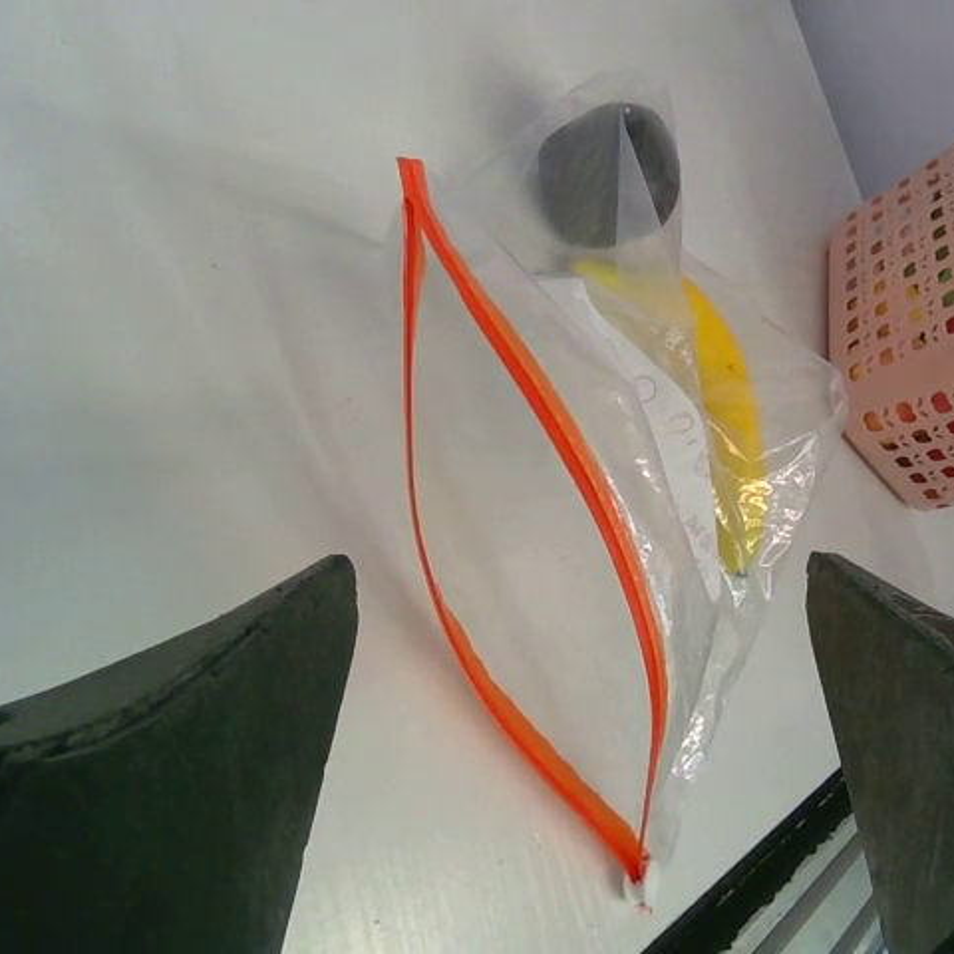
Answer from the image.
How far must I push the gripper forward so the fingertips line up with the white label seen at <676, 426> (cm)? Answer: 9.2 centimeters ahead.
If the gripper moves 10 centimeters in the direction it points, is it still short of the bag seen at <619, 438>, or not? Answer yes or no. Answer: no
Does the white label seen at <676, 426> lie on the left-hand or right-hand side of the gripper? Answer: Right, as far as I can tell.
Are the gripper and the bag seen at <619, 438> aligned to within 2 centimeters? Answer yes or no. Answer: no
